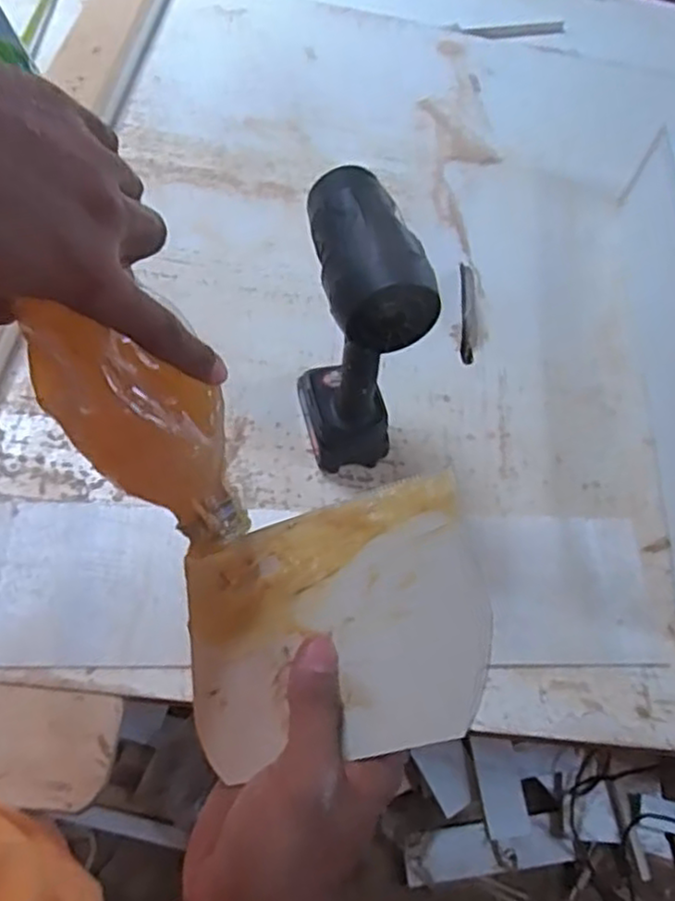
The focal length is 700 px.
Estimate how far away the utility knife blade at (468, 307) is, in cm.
88.0
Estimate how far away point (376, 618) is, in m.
0.329
